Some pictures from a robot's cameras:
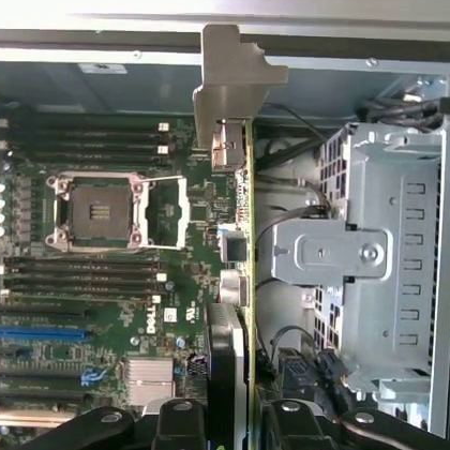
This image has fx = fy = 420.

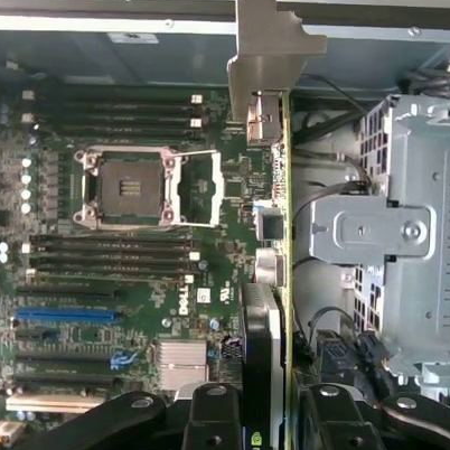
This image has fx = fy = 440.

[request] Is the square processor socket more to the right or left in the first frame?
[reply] Left
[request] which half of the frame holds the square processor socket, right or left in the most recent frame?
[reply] Left
